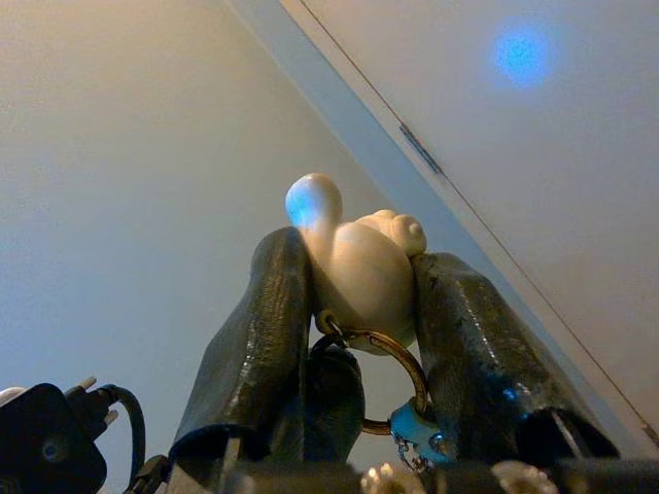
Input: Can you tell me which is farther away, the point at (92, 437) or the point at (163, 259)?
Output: point at (163, 259)
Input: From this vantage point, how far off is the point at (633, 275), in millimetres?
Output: 617
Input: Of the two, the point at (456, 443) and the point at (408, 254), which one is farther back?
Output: point at (408, 254)
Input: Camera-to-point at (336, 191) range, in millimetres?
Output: 99
